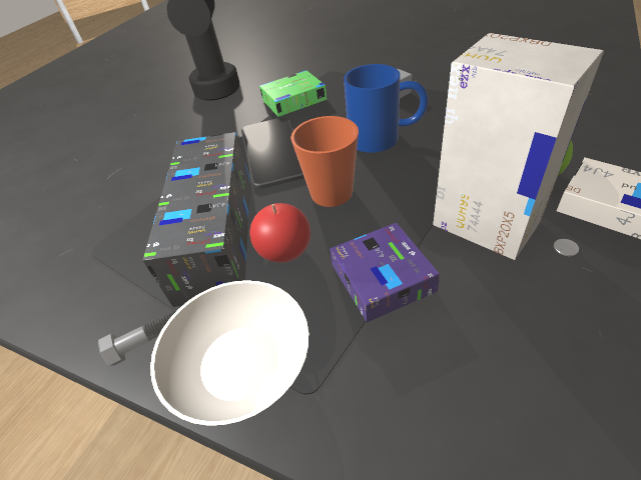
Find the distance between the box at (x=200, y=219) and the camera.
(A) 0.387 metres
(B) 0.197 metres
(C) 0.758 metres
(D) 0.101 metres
(A)
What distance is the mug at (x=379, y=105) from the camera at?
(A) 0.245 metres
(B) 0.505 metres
(B)
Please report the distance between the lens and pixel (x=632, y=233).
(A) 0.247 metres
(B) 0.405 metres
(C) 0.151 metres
(B)
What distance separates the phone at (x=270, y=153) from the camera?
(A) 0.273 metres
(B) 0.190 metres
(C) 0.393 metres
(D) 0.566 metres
(D)
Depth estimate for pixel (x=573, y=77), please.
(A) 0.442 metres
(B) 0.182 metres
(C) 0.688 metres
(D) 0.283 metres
(D)
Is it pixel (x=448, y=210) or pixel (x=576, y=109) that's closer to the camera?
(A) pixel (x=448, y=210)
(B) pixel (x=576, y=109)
(B)
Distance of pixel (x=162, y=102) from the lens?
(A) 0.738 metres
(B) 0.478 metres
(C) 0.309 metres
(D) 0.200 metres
(A)
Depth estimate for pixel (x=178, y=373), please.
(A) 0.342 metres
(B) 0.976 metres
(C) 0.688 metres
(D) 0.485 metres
(A)
